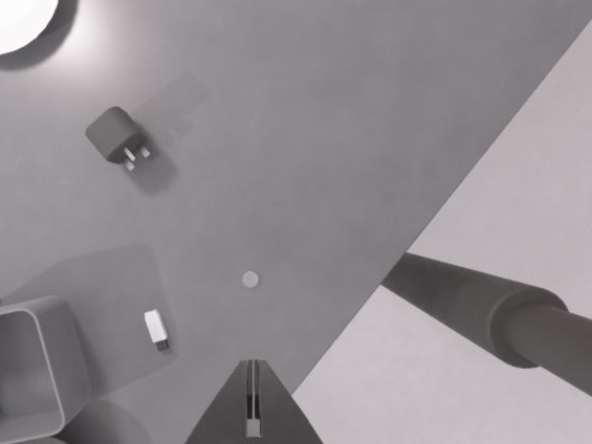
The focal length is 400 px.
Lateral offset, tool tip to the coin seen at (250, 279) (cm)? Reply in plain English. The arm's lateral step to align the jaws with the coin seen at (250, 279) is 0.2 cm left.
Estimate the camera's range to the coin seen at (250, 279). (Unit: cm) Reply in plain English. The distance between the lens and the coin seen at (250, 279) is 44.6 cm.
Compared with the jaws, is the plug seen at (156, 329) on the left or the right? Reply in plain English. The side of the gripper that the plug seen at (156, 329) is on is the left.
